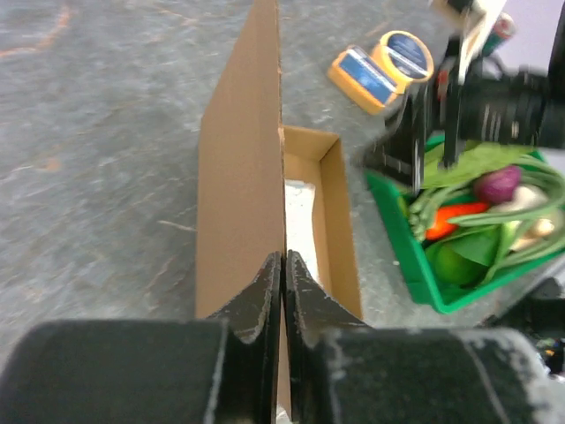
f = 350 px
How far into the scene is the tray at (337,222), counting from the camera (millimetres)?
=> Approx. 469mm.
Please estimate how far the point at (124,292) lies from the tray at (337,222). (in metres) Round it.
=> Approx. 0.27m.
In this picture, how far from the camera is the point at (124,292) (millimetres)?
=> Approx. 383mm.
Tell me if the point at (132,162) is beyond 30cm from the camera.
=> Yes.
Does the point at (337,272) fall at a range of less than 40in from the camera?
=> Yes.
